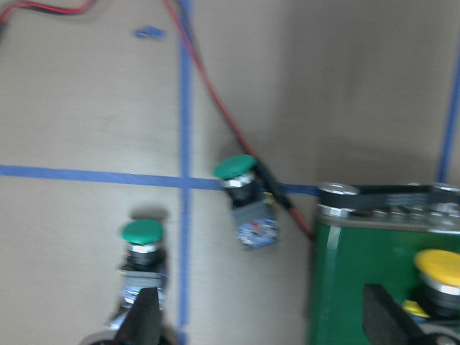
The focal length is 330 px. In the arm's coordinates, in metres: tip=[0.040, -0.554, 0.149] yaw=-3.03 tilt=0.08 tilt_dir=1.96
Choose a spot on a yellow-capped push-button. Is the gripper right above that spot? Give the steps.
Yellow-capped push-button: pixel (440, 265)
Where the gripper would land: (244, 213)
Error right in the image ≈ 0.141 m
Error up in the image ≈ -0.029 m
Image right, in the arm's axes = (cos(yaw), sin(yaw)) = (cos(-3.03), sin(-3.03)) = (-0.994, -0.111)
Image up, in the arm's axes = (-sin(yaw), cos(yaw)) = (0.111, -0.994)
Move = error right * image right + error up * image up = 0.141 * (-0.994, -0.111) + (-0.029) * (0.111, -0.994) = (-0.143, 0.013) m
Target = tip + move = (0.040, -0.554) + (-0.143, 0.013) = (-0.103, -0.541) m
Length of the move = sqrt((-0.143)^2 + 0.013^2) = 0.144 m
Lined up (within 0.02 m)? 0.144 >= 0.02, so no
